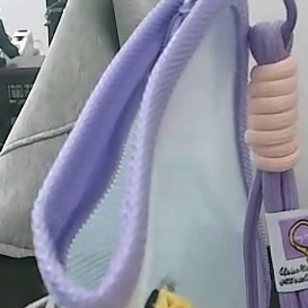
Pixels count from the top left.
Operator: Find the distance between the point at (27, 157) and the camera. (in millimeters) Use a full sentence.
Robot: The z-distance from the camera to the point at (27, 157) is 445mm.
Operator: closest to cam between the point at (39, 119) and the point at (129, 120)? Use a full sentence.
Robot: Comparing how far the point at (39, 119) and the point at (129, 120) are from the camera, the nearer is the point at (129, 120).
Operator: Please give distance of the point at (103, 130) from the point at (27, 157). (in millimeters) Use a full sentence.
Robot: Measured in 3D, the distance from the point at (103, 130) to the point at (27, 157) is 348mm.
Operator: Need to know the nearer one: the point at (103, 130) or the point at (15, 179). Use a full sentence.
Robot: Of the point at (103, 130) and the point at (15, 179), the shallower in depth is the point at (103, 130).
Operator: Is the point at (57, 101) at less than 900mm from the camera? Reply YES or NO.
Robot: YES
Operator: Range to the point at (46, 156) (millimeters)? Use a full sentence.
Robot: The distance between the lens and the point at (46, 156) is 443mm.
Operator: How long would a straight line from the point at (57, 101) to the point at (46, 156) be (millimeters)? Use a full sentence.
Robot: A straight line from the point at (57, 101) to the point at (46, 156) would be 50mm long.
